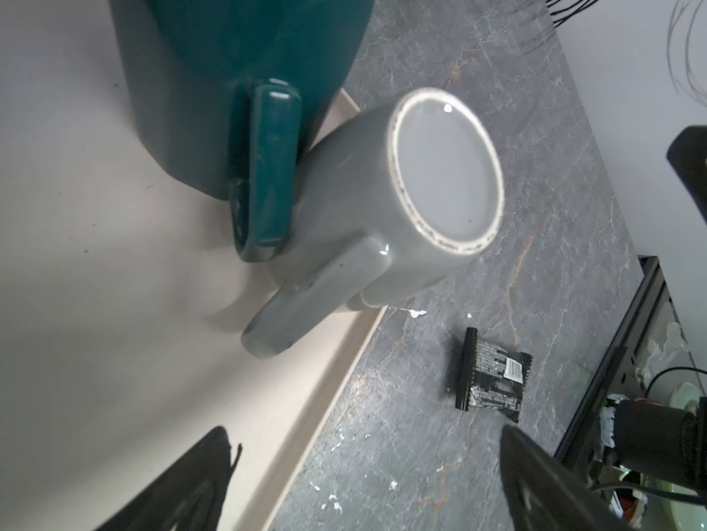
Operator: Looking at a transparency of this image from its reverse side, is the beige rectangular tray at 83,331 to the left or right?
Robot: right
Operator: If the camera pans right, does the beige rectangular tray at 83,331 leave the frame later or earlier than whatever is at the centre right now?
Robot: earlier
